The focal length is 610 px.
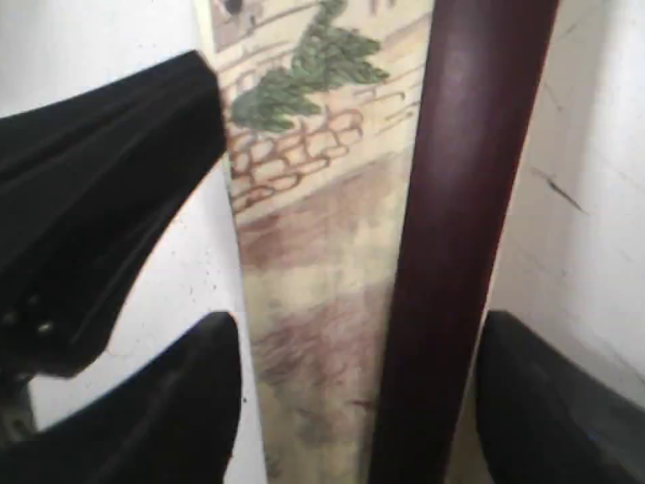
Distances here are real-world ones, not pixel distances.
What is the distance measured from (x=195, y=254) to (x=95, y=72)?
0.139m

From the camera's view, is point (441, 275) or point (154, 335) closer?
point (441, 275)

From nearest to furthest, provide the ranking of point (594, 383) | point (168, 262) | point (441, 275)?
point (594, 383) → point (441, 275) → point (168, 262)

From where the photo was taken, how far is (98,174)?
0.364 ft

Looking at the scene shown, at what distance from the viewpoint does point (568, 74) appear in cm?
10.2

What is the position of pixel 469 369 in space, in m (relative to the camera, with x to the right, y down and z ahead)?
(0.029, 0.025, 0.120)

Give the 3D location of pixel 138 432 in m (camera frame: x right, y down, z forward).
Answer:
(-0.022, 0.022, 0.076)

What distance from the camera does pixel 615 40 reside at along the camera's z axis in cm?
9.4

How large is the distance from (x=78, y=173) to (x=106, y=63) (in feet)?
0.696

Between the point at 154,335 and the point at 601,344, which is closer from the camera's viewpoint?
the point at 601,344

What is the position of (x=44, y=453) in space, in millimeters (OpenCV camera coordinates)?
(-30, 23, 70)

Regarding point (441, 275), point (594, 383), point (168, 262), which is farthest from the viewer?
point (168, 262)

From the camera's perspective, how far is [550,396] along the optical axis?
0.275 feet

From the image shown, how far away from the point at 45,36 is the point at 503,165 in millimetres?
373

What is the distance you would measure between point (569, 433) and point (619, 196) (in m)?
0.041

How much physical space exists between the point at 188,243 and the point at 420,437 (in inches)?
5.51

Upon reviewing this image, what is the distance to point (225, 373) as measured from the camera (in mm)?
109

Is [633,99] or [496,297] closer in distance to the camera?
[633,99]

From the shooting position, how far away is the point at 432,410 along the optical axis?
0.397ft

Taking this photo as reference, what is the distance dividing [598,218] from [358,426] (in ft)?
0.221

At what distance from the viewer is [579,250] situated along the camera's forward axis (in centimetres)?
10.3

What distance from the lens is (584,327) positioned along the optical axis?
104mm

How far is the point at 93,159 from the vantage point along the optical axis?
4.40 inches
